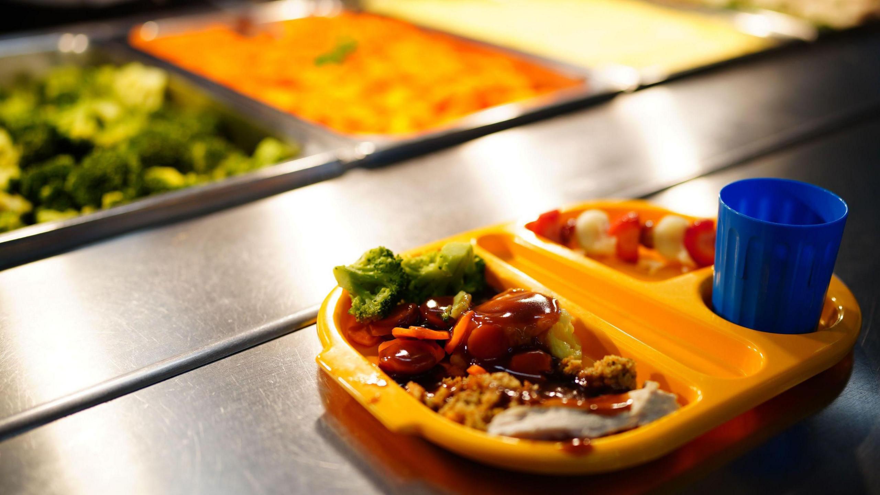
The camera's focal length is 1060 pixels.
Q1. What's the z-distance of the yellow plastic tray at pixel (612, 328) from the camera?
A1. That's 640 millimeters.

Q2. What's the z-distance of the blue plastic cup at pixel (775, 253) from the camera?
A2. That's 608 millimeters.

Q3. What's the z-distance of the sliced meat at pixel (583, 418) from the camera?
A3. That's 551 millimeters.

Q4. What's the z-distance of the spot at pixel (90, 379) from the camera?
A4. That's 642 millimeters.

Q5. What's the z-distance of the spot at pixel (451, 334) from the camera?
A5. That's 631 millimeters.

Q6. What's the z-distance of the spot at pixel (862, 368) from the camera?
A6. That's 642 millimeters.

